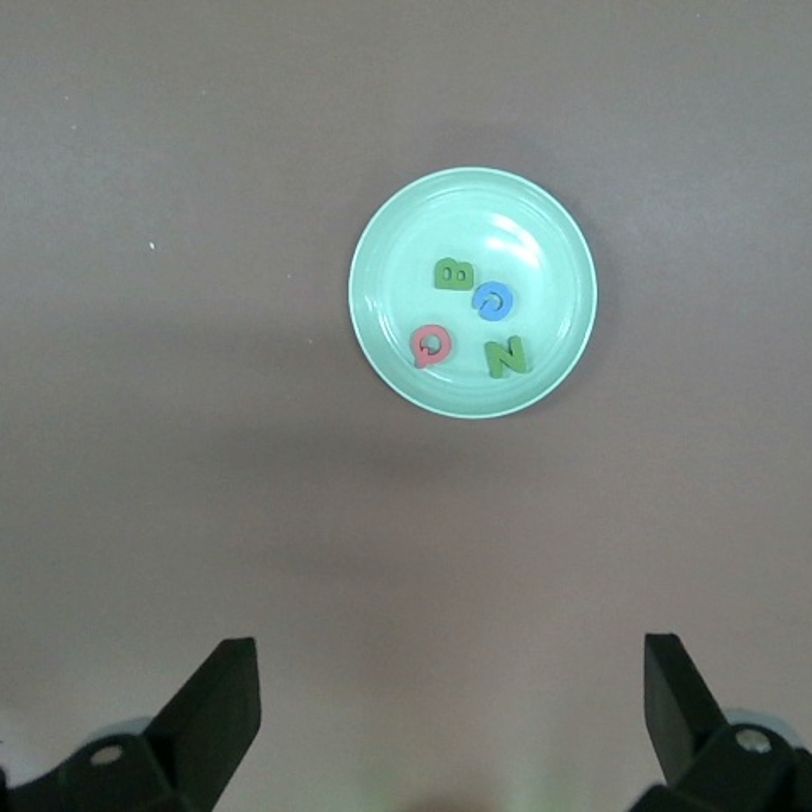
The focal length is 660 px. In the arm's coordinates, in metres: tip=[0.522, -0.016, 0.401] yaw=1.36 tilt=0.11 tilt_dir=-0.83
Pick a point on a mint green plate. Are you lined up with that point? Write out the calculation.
Mint green plate: pixel (493, 220)
Where the gripper would land: (506, 384)
Gap right in the picture ~ -0.010 m
Gap up in the picture ~ 0.133 m
Picture right, in the arm's axes = (cos(yaw), sin(yaw)) = (cos(1.36), sin(1.36)) = (0.209, 0.978)
Picture up, in the arm's axes = (-sin(yaw), cos(yaw)) = (-0.978, 0.209)
Move = gap right * picture right + gap up * picture up = -0.010 * (0.209, 0.978) + 0.133 * (-0.978, 0.209) = (-0.132, 0.018) m
Target = tip + move = (0.522, -0.016) + (-0.132, 0.018) = (0.390, 0.002) m
Distance to move = sqrt((-0.132)**2 + 0.018**2) = 0.133 m
Lined up (within 0.02 m)? 0.133 >= 0.02, so no
